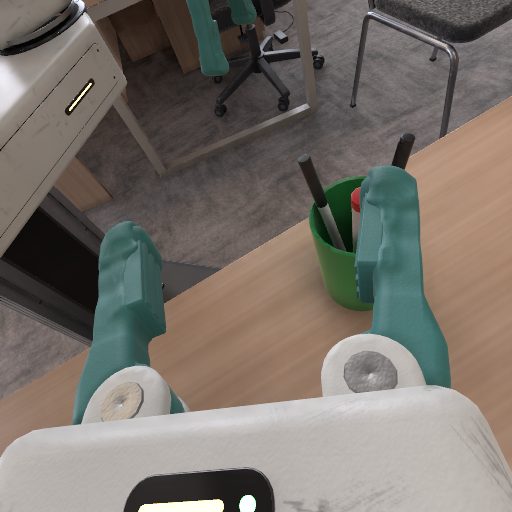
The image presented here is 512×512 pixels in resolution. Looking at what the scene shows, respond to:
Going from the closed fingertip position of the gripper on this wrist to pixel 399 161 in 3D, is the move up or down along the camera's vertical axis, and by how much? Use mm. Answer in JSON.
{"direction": "up", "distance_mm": 49}

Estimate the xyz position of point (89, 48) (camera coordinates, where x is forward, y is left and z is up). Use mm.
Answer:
(408, 197, 245)

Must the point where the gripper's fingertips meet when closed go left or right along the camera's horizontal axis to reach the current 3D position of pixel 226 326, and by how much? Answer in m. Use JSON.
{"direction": "left", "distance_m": 0.028}

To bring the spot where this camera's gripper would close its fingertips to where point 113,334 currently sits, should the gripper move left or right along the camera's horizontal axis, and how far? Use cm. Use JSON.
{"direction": "left", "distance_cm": 3.6}

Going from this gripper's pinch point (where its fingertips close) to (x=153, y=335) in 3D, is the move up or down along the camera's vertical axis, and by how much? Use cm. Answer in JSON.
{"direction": "down", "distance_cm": 3.7}

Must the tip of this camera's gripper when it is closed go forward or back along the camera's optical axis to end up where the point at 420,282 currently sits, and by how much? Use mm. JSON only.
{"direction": "back", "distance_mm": 45}

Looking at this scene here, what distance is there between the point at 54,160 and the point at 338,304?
342mm

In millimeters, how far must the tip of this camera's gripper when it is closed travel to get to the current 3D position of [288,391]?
215

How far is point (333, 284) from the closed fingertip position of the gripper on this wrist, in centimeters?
18.4

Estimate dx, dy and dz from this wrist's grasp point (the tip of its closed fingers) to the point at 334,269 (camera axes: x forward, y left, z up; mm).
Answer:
(140, -61, -23)

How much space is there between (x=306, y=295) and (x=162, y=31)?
261.5 centimetres

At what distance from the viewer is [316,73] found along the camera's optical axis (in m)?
1.806

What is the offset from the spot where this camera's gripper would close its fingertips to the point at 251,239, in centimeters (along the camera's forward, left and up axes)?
(121.6, 1.6, 5.1)

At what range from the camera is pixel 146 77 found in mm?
2250

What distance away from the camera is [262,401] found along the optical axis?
29.4 cm

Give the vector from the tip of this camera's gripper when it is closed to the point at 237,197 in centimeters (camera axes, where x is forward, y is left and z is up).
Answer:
(135.3, 7.8, 23.7)

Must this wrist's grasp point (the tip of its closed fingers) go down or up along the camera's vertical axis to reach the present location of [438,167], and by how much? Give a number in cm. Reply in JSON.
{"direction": "up", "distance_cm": 8.4}

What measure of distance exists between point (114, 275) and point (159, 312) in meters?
0.018

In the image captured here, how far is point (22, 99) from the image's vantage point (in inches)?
13.64

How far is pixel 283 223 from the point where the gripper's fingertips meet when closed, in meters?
1.228
